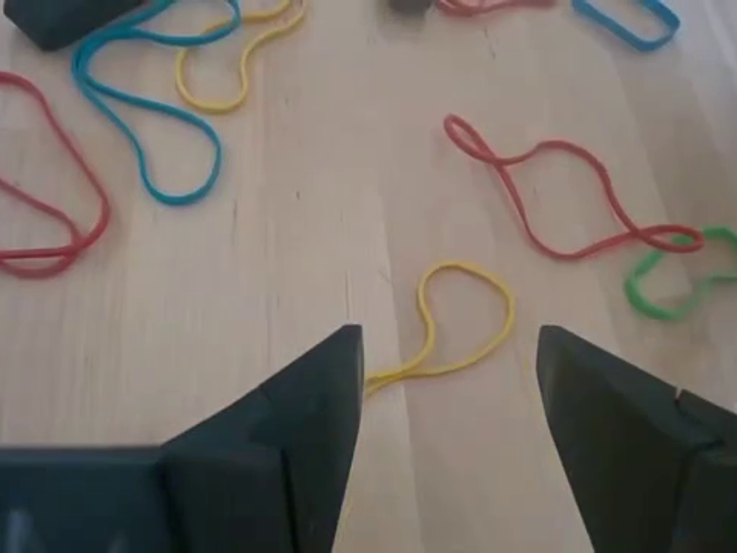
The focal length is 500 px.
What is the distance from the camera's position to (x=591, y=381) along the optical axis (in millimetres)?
79

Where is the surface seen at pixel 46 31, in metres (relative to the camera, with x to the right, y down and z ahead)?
(-0.122, -0.093, 0.196)

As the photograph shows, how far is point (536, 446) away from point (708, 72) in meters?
0.250

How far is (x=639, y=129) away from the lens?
250 mm

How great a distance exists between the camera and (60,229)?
178mm

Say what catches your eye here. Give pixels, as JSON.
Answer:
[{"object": "yellow band", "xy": [447, 321]}, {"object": "nearby red band", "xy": [564, 194]}]

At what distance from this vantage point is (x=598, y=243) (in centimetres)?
21.8

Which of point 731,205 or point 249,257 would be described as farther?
point 731,205

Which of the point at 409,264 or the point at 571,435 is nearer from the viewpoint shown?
the point at 571,435

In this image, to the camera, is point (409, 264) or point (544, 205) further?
point (544, 205)

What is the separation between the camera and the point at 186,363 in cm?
16.9

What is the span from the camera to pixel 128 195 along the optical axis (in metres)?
0.187

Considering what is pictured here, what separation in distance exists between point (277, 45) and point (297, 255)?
0.104 metres

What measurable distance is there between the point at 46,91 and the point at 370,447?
18.0cm

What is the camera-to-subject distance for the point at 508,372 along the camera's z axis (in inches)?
7.38

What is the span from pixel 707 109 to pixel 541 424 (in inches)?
8.39

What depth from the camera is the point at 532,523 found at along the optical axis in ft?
0.552

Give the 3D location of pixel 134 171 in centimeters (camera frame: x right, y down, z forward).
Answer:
(-8.7, -3.9, 19.1)
